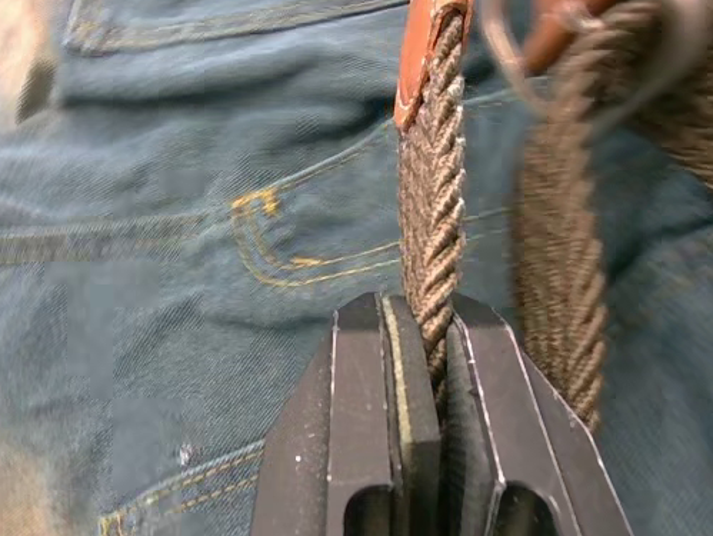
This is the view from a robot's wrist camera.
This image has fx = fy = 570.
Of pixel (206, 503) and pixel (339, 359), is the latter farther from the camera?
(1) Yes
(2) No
(2) No
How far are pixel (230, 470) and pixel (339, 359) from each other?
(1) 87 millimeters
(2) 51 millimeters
(1) 87 millimeters
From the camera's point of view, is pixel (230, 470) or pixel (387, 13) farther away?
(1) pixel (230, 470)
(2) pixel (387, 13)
(2) pixel (387, 13)
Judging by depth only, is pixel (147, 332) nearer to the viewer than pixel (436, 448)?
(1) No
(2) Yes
(1) No
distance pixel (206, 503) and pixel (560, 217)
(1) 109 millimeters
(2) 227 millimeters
(1) 109 millimeters
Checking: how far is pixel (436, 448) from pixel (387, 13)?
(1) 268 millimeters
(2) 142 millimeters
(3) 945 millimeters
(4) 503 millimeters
(2) 142 millimeters
